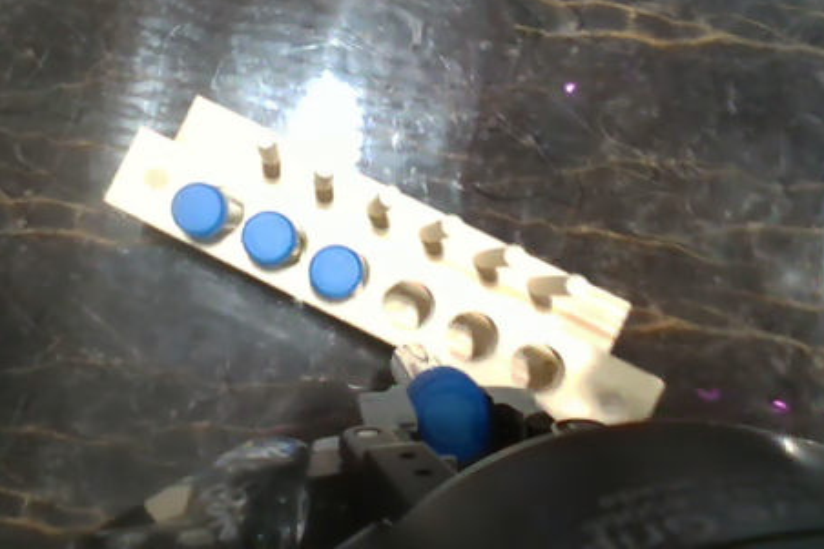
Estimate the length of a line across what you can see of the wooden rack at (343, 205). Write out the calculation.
Actual size ~ 23.5 cm
Edges: (131, 143), (662, 393)
Size in the image = sqrt((662 - 131)**2 + (393 - 143)**2) = 587 px
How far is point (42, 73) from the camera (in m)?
0.42
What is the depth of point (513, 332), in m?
0.33
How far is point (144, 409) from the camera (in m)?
0.41
